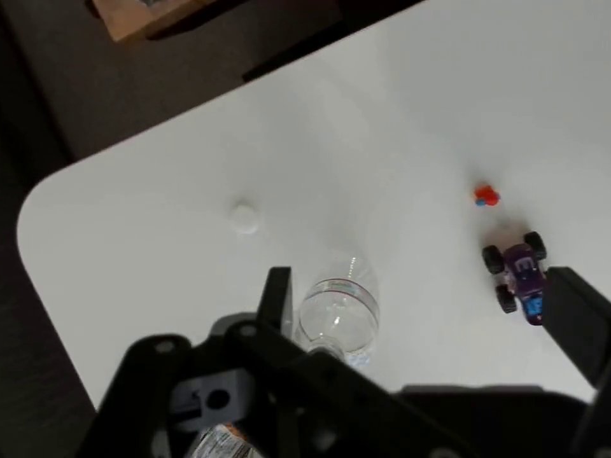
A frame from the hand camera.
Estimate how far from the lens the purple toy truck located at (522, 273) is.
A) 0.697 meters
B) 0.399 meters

B

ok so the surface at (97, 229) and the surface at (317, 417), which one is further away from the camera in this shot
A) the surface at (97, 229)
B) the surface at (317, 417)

A

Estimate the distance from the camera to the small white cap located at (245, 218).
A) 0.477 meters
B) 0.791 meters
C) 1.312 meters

A

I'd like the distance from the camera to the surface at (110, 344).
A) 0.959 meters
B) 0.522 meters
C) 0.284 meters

B

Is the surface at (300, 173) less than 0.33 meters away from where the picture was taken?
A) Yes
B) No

B

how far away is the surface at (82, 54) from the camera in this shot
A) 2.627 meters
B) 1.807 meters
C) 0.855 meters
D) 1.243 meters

D

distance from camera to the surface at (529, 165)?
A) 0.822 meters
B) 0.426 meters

B

